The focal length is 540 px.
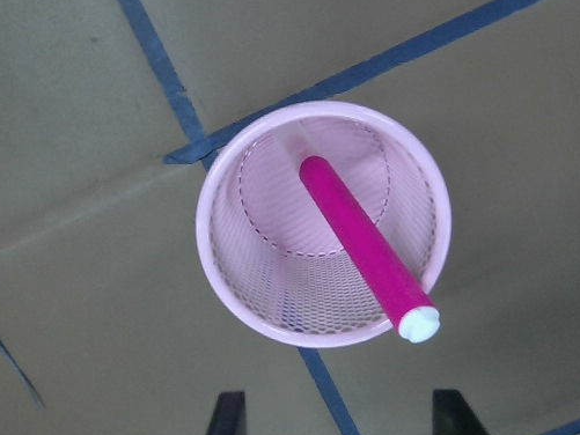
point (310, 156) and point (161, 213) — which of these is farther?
point (161, 213)

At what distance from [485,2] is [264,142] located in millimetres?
129

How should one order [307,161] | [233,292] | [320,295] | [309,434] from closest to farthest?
[233,292] → [320,295] → [307,161] → [309,434]

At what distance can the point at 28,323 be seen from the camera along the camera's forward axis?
12.07 inches

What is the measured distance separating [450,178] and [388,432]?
15.7 cm

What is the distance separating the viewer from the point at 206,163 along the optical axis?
0.930 feet

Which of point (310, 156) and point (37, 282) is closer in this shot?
point (310, 156)

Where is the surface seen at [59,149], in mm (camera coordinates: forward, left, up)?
(283, 120, 35)

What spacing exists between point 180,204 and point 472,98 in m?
0.16

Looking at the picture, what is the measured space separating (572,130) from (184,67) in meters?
0.20

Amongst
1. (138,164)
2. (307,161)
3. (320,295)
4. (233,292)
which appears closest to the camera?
(233,292)

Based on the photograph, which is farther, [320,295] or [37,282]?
[37,282]

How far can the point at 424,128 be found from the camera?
278 mm

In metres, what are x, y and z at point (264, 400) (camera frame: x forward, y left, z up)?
(0.317, 0.015, -0.109)

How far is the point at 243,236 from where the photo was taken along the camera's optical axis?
0.829 ft

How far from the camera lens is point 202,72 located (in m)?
0.27

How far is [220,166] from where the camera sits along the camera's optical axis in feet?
0.61

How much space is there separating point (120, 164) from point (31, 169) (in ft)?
0.15

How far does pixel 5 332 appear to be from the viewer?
308mm

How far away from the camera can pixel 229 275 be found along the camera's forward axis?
20.4cm

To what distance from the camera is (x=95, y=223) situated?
0.29 m

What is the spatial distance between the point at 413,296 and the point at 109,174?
0.586ft

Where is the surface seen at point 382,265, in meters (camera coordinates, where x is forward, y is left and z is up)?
(0.194, -0.034, -0.017)
